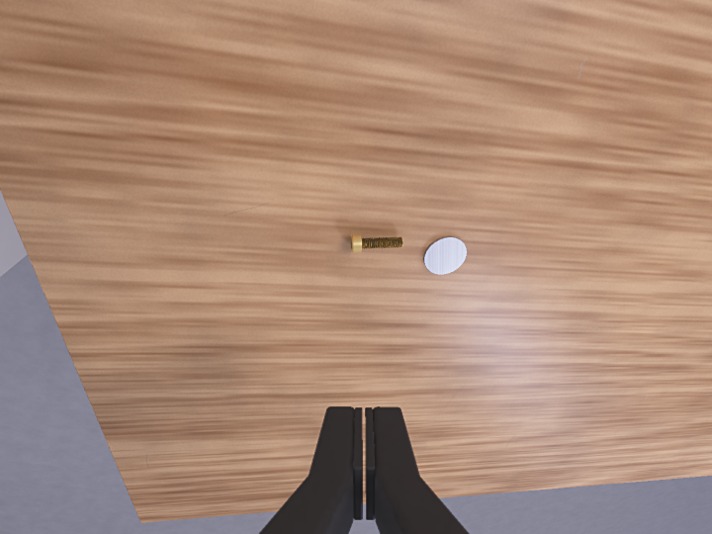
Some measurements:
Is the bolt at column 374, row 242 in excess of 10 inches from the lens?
no

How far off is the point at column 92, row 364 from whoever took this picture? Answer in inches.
Estimated at 8 inches.

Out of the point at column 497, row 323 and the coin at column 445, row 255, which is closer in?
The coin at column 445, row 255 is the nearer one.

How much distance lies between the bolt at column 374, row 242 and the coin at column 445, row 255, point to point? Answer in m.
Straight line: 0.04 meters.

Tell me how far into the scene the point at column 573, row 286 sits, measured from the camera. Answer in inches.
9 inches from the camera.

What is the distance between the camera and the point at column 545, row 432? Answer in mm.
About 329 millimeters.

